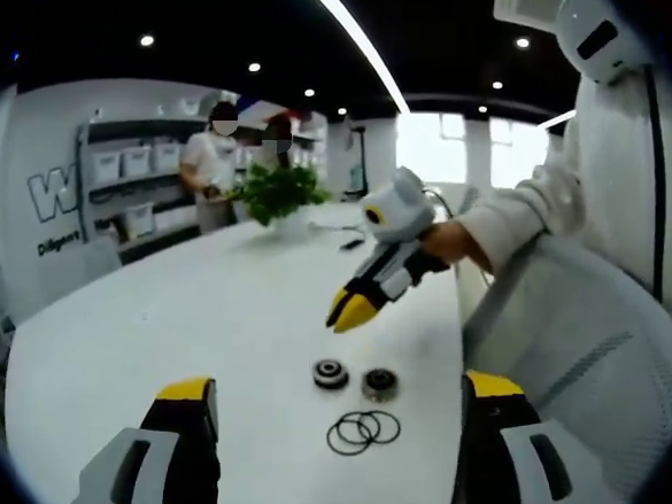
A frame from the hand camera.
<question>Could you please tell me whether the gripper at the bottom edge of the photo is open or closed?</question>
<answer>It is open.</answer>
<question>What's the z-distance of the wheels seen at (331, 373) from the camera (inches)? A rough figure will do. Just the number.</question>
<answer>10</answer>
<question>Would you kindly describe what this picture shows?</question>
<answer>A gripper's view of a white table with two small round wheel-like parts and some thin black rings, while a person holds another yellow-tipped gripper nearby and two people stand by a green plant and shelves in the background.</answer>
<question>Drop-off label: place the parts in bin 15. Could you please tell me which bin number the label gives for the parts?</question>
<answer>The label says the parts should go in bin 15.</answer>
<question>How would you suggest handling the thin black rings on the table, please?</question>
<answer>Lift them gently, without stretching.</answer>
